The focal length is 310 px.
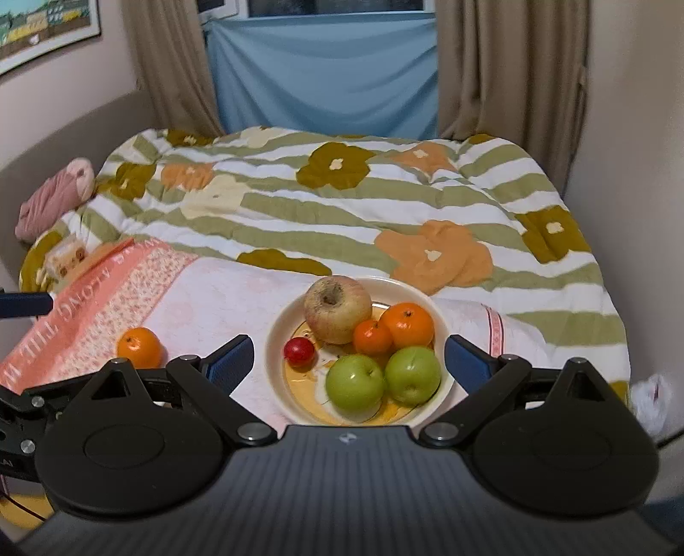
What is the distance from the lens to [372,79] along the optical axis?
4.267 ft

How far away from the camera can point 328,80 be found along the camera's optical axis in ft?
4.407

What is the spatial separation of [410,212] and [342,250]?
219 millimetres

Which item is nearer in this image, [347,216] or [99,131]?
[347,216]

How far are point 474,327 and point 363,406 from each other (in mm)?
173

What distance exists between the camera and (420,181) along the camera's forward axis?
90.0cm

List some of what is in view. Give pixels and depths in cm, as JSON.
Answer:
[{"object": "big yellowish apple", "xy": [338, 308], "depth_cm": 31.0}, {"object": "cream plate", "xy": [274, 342], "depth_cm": 32.9}, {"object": "small red fruit", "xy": [299, 351], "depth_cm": 31.3}, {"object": "pink towel", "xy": [205, 300], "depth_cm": 41.3}, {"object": "flowered striped quilt", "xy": [342, 205], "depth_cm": 88.0}]

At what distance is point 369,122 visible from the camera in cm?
143.8

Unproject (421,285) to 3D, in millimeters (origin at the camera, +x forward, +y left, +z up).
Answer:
(663, -161, -48)

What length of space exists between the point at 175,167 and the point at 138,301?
87.6 centimetres

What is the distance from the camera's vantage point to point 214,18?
1.178 m

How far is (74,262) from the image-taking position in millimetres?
730

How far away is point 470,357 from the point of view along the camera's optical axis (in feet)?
0.355

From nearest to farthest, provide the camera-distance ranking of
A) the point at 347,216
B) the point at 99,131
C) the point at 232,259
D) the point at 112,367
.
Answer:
1. the point at 112,367
2. the point at 232,259
3. the point at 347,216
4. the point at 99,131

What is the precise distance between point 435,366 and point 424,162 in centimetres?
91.1

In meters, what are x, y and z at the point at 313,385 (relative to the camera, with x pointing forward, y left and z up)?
(0.309, 0.034, -0.126)

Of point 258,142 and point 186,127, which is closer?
point 258,142

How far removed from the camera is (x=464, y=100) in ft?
3.304
